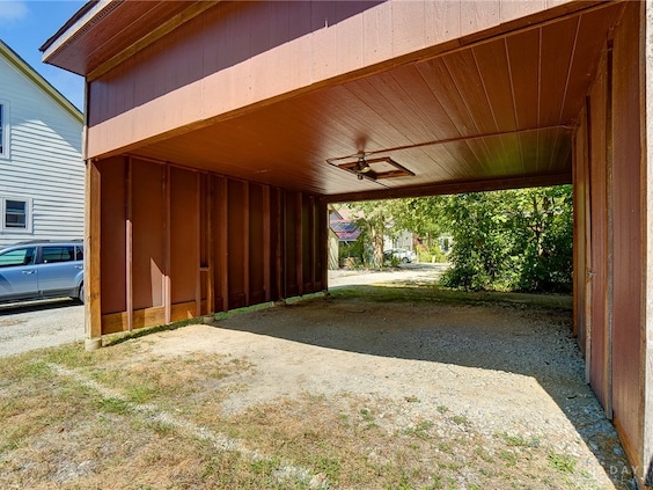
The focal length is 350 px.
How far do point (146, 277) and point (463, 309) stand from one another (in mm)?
5696

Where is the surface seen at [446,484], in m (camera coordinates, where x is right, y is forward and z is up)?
(0.62, 1.83, -1.24)

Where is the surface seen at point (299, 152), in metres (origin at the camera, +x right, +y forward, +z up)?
(-0.40, 5.23, 1.37)

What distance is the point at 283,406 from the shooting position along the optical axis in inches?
110

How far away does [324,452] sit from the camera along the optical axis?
84.2 inches

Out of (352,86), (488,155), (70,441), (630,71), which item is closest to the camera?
(630,71)

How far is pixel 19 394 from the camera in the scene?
310 cm

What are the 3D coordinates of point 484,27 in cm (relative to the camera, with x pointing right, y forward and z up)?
(87, 195, 120)

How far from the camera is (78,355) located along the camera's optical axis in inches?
167

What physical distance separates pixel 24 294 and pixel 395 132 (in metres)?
7.83

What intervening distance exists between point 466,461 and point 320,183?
627 cm

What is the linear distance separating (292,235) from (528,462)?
712 cm

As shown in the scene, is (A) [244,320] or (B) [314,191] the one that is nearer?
(A) [244,320]

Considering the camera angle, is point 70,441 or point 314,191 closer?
point 70,441

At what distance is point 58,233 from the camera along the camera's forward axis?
971 cm

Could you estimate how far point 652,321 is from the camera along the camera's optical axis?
161 cm

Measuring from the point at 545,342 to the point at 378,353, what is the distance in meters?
2.23

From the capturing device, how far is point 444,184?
307 inches

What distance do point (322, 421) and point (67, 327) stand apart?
5.33m

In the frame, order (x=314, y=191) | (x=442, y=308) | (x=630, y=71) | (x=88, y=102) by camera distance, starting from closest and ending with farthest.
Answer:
(x=630, y=71), (x=88, y=102), (x=442, y=308), (x=314, y=191)

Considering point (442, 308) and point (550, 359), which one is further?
point (442, 308)

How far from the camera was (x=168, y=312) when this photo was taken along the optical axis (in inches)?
223

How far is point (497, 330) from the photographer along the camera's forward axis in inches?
205
